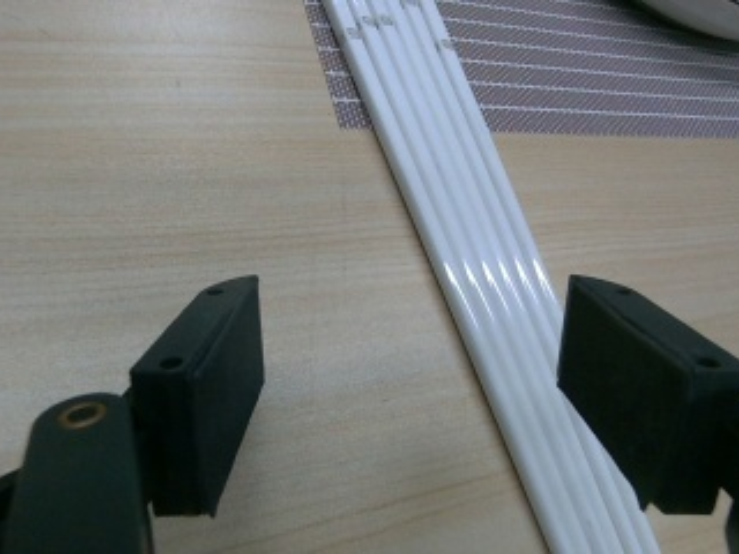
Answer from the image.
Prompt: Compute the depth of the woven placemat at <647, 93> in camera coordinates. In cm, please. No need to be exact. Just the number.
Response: 23

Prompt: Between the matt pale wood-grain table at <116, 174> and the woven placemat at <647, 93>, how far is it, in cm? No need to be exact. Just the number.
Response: 23

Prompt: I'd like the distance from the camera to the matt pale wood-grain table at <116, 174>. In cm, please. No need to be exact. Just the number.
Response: 13

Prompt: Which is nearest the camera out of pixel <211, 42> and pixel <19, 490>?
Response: pixel <19, 490>

